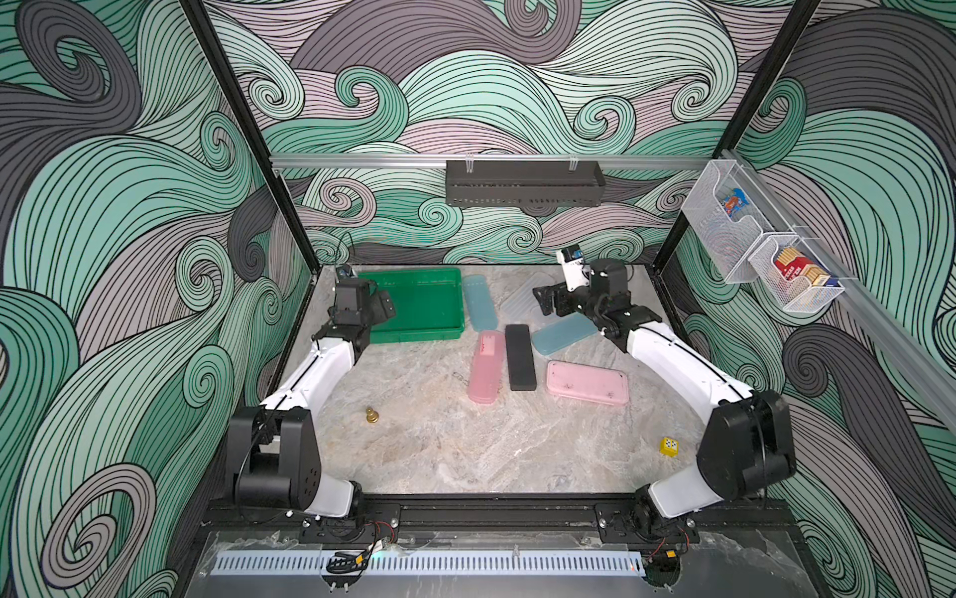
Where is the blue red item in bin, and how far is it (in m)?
(731, 203), 0.857 m
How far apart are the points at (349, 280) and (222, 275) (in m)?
0.349
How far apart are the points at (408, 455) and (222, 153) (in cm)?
81.3
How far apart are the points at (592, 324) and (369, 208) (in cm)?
76.9
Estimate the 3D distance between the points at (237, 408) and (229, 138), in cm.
63.9
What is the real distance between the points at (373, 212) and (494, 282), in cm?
44.1
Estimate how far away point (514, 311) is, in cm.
108.9
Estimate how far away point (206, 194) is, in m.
0.770
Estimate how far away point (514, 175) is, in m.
0.967
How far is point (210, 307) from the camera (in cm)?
78.2
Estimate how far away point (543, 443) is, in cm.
86.6
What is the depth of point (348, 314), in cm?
68.1
